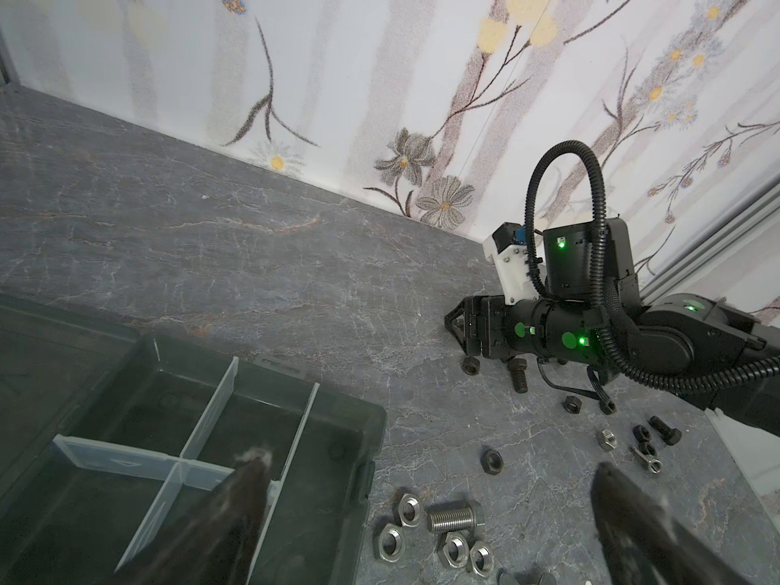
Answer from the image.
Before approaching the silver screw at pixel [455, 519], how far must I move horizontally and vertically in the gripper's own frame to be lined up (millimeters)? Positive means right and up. 27, -217
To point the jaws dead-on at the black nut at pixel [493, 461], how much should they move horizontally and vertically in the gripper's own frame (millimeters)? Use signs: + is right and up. 75, -232
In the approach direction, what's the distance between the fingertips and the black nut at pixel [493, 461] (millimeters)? 180
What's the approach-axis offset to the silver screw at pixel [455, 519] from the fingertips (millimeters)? 114
